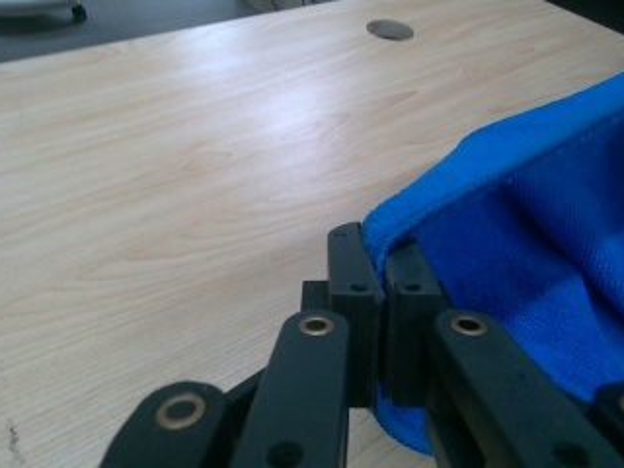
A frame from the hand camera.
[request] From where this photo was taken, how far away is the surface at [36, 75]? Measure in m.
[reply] The distance from the camera to the surface at [36, 75] is 0.329 m.
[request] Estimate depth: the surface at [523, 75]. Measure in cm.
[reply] Looking through the camera, the surface at [523, 75] is about 38.7 cm away.
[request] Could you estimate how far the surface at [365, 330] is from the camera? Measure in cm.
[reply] From where the picture was taken, the surface at [365, 330] is about 7.8 cm away.
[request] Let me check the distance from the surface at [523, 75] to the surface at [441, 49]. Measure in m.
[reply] The distance separating the surface at [523, 75] and the surface at [441, 49] is roughly 0.080 m.
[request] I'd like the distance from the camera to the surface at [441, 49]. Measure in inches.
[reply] The distance between the lens and the surface at [441, 49] is 16.1 in.
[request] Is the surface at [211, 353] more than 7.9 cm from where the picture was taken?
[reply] yes
